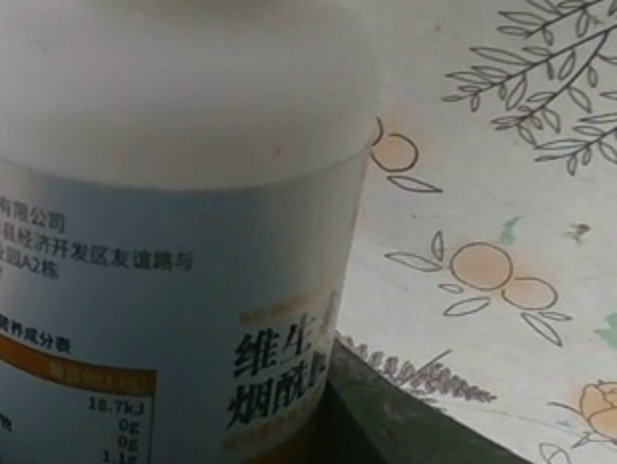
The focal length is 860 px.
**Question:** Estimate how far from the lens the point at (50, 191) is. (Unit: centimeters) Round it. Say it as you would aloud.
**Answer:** Eight centimetres.

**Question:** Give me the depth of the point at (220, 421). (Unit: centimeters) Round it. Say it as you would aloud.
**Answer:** Ten centimetres.

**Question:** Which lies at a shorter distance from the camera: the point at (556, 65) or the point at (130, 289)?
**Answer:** The point at (130, 289).

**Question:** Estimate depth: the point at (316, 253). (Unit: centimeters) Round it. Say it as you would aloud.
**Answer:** Nine centimetres.

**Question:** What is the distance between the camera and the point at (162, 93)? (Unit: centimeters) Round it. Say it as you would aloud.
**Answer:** Eight centimetres.

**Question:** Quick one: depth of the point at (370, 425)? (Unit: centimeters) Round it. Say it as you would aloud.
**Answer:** Ten centimetres.

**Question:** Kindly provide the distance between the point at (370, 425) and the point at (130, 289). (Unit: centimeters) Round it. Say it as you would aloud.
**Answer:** Three centimetres.

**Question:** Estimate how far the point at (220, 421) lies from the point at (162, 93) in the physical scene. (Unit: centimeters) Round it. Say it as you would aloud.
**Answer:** Four centimetres.

